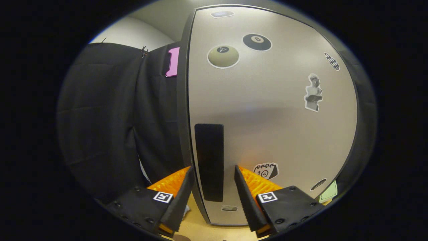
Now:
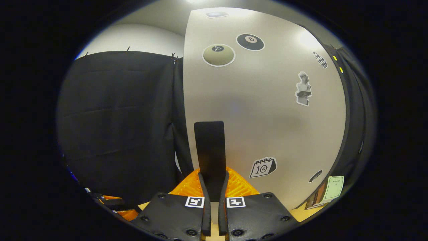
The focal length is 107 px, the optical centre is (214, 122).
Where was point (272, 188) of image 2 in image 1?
hidden
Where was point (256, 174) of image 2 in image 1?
hidden
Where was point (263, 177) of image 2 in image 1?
hidden
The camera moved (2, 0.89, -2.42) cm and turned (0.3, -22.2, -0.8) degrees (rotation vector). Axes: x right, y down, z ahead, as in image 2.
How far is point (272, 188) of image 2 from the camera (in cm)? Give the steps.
Match in image 1: hidden, so can't triangulate
Depth by eye ~ 12.9 cm
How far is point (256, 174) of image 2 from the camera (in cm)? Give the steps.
Match in image 1: hidden, so can't triangulate
Depth by eye ~ 13.2 cm
